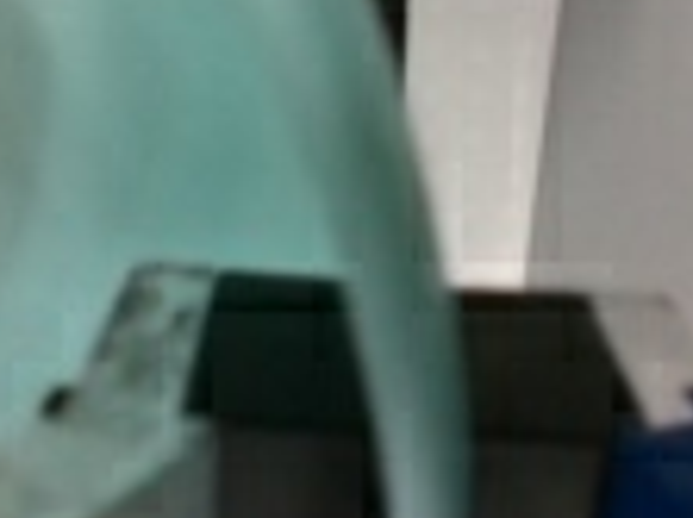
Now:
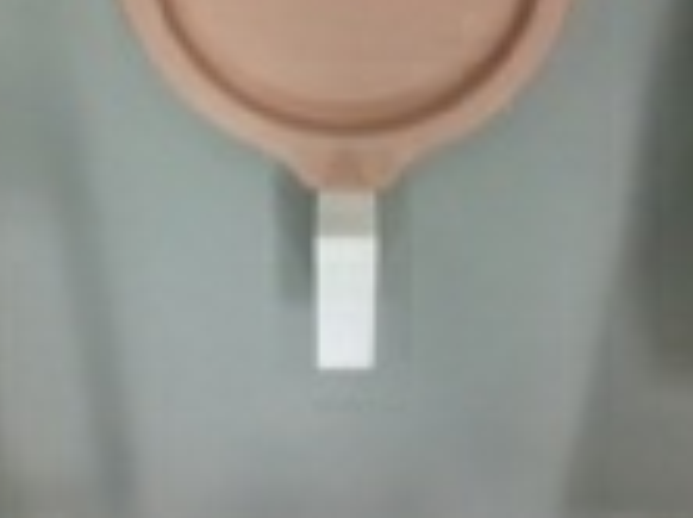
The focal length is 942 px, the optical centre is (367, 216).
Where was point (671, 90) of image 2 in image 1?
out of view
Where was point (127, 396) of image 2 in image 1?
out of view
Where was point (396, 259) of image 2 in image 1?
out of view
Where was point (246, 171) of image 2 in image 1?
out of view
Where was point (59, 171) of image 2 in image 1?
out of view
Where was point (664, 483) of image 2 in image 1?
out of view
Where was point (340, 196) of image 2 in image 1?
out of view
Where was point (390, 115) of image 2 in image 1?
out of view
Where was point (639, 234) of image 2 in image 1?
out of view
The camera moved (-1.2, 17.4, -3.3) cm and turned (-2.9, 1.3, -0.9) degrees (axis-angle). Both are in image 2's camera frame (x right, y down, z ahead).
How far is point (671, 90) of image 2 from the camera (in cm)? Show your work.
In image 1: out of view, so can't triangulate
Depth ≈ 31.3 cm
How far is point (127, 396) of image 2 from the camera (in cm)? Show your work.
In image 1: out of view, so can't triangulate
Depth ≈ 38.8 cm
